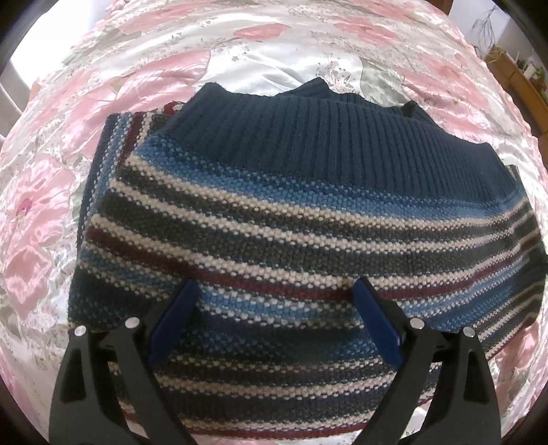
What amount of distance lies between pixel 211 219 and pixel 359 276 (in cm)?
9.5

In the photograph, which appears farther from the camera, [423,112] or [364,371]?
[423,112]

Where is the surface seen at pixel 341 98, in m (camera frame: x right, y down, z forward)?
(0.065, -0.126, 0.174)

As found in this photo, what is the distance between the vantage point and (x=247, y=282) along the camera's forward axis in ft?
0.37

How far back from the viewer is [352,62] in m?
0.17

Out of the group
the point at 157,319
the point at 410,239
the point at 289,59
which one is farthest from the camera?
the point at 289,59

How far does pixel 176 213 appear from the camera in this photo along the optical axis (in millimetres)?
118

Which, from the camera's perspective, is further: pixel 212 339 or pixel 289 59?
pixel 289 59

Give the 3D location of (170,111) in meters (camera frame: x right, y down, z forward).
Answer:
(-0.091, -0.100, 0.149)

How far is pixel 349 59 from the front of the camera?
0.573 feet

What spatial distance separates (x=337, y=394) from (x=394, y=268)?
0.09m

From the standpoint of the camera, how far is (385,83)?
18.5 cm

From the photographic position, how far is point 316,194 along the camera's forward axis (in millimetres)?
131

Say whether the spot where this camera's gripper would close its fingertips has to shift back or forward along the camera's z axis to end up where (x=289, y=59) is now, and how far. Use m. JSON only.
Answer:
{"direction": "forward", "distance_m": 0.037}

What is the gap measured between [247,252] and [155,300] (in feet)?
0.20

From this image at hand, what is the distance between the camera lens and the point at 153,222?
11.2cm

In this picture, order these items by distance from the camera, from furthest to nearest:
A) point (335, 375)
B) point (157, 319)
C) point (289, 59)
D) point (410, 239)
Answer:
1. point (289, 59)
2. point (410, 239)
3. point (335, 375)
4. point (157, 319)

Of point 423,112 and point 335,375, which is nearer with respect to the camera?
point 335,375

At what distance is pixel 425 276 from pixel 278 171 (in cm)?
12.5

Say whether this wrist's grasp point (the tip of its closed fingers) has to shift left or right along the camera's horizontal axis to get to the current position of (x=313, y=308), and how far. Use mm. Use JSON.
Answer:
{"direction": "right", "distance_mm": 22}

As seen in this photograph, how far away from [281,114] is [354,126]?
59 mm

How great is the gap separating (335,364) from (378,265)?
6.7 cm

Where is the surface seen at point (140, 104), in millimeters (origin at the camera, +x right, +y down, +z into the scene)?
(-135, -122, 153)

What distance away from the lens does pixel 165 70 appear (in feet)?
0.50

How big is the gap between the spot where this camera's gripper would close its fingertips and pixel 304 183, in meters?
0.07

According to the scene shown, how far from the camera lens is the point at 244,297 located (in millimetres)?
110

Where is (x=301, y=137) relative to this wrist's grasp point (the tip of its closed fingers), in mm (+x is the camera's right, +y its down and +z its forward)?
(19, -99, 11)
